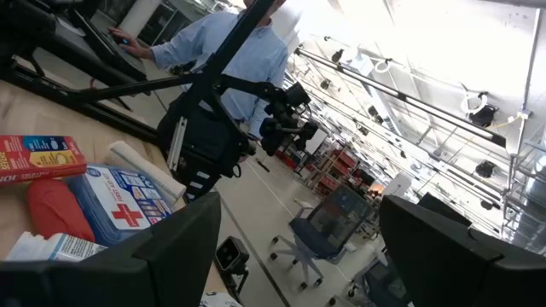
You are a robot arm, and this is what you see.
[request] Is the tool tip left of the small white bottle @ (65, 247)?
a: No
b: Yes
[reply] a
[request] Forward gap along the gripper's pointing direction between gripper tips and the small white bottle @ (65, 247)?
a: 15 in
b: 5 in
c: 8 in
d: 3 in
[reply] b
[request] The small white bottle @ (65, 247): does the gripper go up or down in its camera picture to point straight at it?
a: down
b: up
[reply] a
